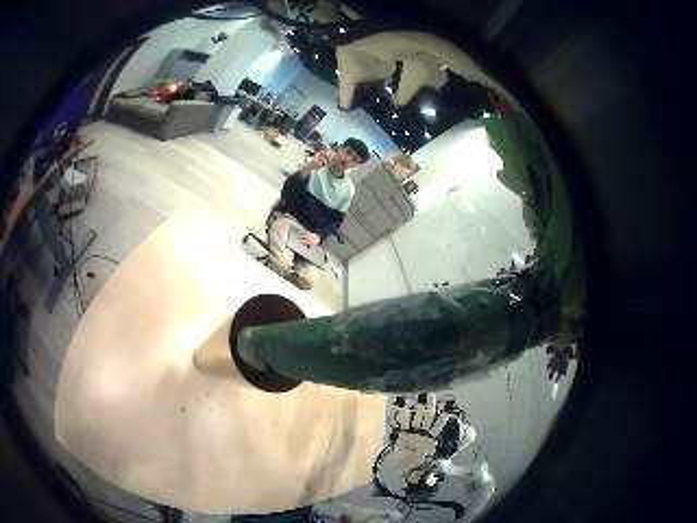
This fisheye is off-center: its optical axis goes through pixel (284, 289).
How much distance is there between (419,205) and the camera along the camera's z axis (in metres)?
1.684

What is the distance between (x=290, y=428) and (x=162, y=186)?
78.65 inches

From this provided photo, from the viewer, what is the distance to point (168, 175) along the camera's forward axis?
121.2 cm

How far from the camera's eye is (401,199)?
1572 millimetres

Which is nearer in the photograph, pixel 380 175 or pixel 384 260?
pixel 380 175

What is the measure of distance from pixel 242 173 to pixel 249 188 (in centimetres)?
36.4

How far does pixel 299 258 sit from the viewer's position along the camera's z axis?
109.5 cm

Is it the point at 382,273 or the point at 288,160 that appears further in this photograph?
the point at 288,160

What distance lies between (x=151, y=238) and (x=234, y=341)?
407 mm

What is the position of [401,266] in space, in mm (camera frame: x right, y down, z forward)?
(1310, -266, 1619)

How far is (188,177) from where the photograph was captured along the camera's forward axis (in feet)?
4.459

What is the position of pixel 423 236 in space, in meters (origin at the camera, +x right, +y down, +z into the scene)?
(1.592, -0.629, 1.493)

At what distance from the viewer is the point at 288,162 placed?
10.486ft

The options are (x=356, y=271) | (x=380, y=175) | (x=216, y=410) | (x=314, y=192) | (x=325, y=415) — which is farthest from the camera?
(x=356, y=271)

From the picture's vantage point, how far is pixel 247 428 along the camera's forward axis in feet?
1.022

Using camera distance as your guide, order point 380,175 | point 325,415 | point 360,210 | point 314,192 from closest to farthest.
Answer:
point 325,415, point 314,192, point 380,175, point 360,210

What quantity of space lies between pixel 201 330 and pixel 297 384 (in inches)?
11.81

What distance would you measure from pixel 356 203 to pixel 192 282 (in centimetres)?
209.0

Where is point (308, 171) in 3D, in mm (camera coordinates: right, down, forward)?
(131, -751, 878)

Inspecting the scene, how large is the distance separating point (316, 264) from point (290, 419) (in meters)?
0.861

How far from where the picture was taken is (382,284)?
69.38 inches

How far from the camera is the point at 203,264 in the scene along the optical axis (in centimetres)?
42.1

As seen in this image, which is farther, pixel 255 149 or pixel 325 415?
pixel 255 149
